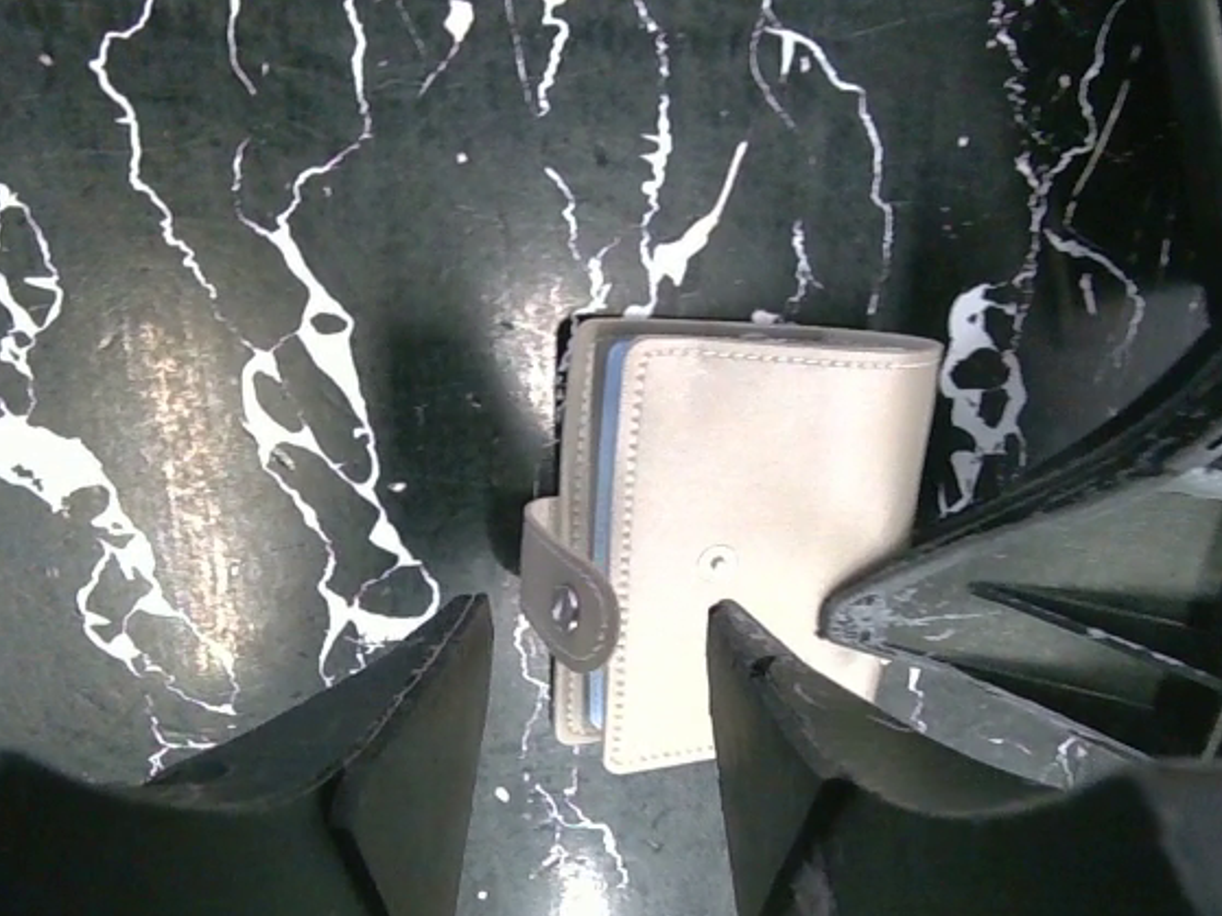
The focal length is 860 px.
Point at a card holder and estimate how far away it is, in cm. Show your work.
Pixel: (742, 462)
Edge pixels: (525, 522), (863, 568)
Apparent span = √((863 - 525)² + (568 - 522)²) = 341 px
Physical span ≈ 7.9 cm
Depth = focal length × physical span / apparent span = 860 × 7.9 / 341 = 19.9 cm
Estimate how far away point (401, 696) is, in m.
0.096
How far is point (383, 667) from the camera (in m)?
0.106
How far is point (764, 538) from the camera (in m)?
0.191
